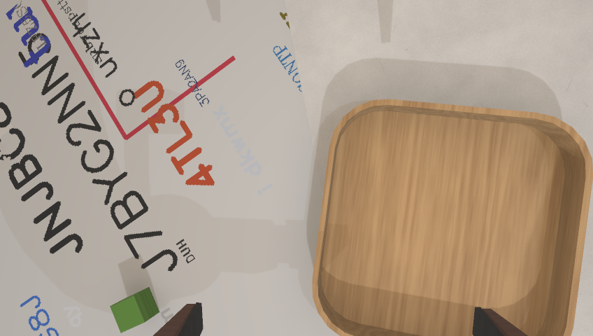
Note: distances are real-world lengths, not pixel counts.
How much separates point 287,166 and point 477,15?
0.516ft

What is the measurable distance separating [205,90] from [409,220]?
168 mm

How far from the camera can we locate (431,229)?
23.2 centimetres

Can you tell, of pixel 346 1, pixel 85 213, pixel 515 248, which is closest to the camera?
pixel 515 248

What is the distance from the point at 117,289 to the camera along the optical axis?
0.27 m

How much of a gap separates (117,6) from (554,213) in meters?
0.33

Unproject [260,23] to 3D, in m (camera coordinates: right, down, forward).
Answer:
(-0.025, -0.102, 0.258)

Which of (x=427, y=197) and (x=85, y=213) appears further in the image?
(x=85, y=213)

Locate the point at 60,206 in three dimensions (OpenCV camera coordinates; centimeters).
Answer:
(-18.3, 3.0, 28.2)

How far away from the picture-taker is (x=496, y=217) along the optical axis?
225 mm

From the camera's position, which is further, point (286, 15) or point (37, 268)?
point (37, 268)

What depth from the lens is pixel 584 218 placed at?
19.8 cm

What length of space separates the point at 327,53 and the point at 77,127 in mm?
199

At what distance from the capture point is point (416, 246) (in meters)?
0.23

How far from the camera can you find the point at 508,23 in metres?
0.23

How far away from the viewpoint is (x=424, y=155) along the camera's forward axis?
233mm

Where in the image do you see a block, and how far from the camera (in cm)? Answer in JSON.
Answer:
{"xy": [134, 309], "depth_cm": 24.8}

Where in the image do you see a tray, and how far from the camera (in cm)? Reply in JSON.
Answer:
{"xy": [450, 220], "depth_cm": 23.0}

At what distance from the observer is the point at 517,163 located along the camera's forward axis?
0.22 metres
